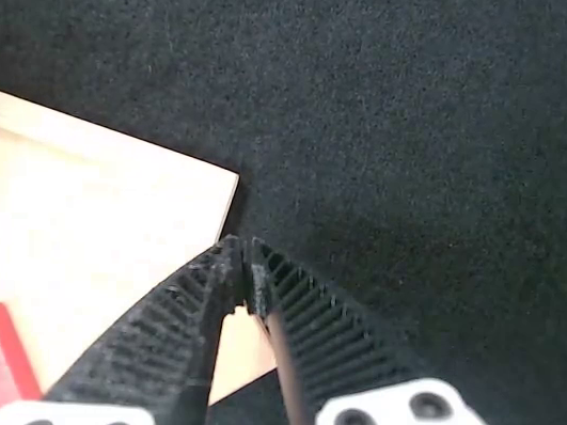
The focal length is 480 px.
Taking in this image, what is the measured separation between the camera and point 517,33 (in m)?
0.155

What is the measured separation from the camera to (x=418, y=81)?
15.4 centimetres

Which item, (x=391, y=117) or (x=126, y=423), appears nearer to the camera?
(x=126, y=423)

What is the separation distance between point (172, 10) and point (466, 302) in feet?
0.429

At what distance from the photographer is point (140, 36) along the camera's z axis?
5.98 inches

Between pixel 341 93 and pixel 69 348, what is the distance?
114mm

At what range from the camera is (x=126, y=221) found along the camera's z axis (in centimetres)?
14.8

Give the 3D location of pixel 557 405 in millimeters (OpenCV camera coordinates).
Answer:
(85, 60, 154)

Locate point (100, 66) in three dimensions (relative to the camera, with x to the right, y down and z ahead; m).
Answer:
(-0.058, -0.046, 0.151)

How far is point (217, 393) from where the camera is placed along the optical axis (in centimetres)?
15.1

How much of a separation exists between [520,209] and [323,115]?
0.069 metres

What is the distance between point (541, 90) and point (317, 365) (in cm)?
12.0

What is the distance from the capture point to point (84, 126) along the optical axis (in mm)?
147

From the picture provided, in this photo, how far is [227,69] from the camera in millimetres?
152

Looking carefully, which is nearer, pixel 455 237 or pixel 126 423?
pixel 126 423

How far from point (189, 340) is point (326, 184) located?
7.4 centimetres

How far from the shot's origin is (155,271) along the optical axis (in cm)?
14.8

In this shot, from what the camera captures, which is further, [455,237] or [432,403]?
[455,237]

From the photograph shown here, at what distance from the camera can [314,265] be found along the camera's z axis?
152 millimetres

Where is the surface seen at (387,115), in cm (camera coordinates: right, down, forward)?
(3.3, -3.1, 15.4)

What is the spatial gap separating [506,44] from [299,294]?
0.108 meters
